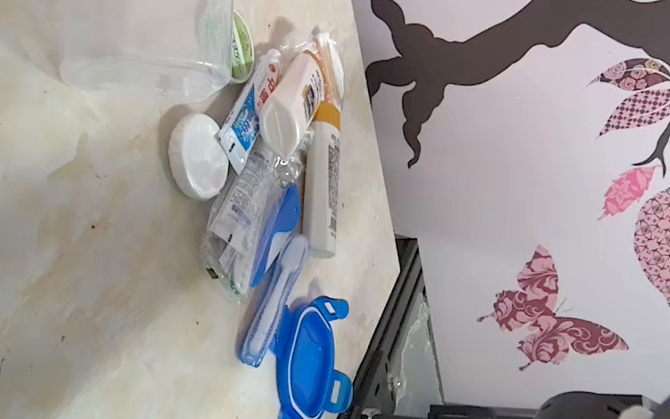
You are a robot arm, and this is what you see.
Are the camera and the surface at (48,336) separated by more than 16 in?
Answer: No.
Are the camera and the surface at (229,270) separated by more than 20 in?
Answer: No.
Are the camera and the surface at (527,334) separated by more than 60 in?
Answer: No.
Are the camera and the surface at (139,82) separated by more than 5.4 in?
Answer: Yes.
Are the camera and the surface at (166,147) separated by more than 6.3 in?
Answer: Yes.
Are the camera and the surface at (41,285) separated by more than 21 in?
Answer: No.
